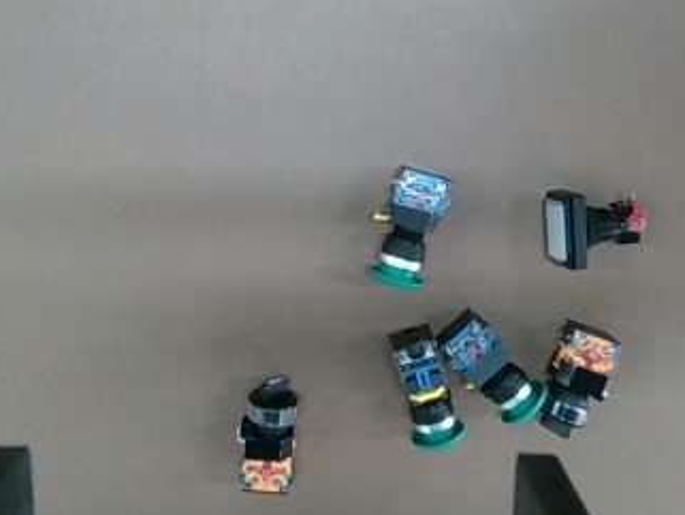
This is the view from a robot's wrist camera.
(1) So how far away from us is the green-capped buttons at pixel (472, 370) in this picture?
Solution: About 56.8 cm.
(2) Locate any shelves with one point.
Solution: I can't find the shelves in this picture.
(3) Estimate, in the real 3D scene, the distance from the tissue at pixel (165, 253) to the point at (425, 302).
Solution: The camera can't see the tissue from here.
